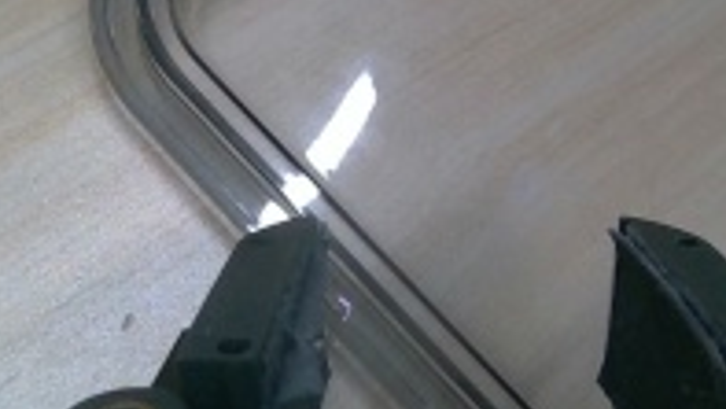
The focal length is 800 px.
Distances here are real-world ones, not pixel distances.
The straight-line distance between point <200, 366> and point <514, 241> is 74 millimetres.
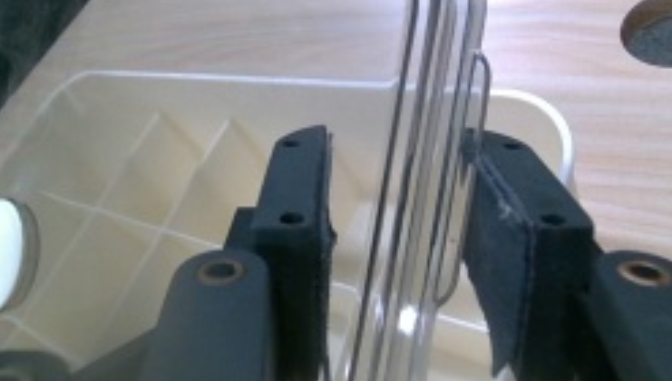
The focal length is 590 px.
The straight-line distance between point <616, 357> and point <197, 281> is 47 millimetres.
